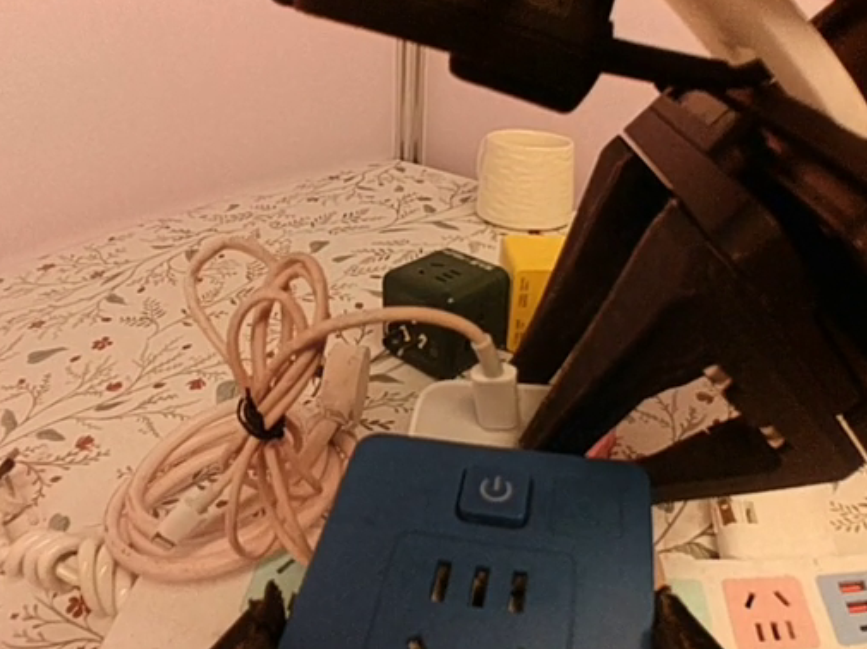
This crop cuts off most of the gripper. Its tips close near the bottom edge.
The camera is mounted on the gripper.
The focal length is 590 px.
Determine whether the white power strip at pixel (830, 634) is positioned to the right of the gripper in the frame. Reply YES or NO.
YES.
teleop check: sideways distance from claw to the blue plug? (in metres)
0.002m right.
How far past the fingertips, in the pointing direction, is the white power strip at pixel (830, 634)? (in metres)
~0.037m.
